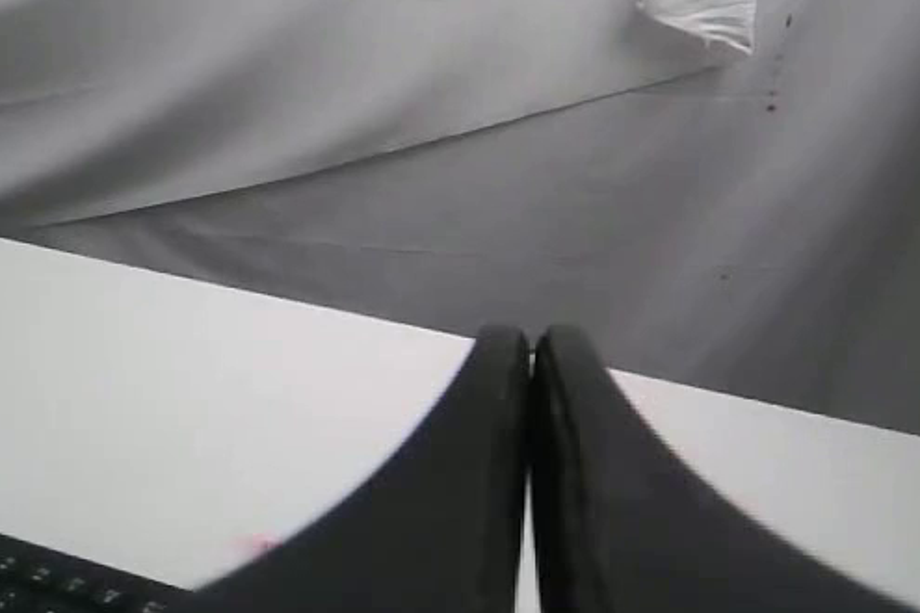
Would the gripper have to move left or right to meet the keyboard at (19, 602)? left
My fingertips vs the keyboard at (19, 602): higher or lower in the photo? higher
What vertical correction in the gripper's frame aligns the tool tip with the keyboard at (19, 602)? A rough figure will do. down 10 in
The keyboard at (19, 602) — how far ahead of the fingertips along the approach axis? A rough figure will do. 9 in
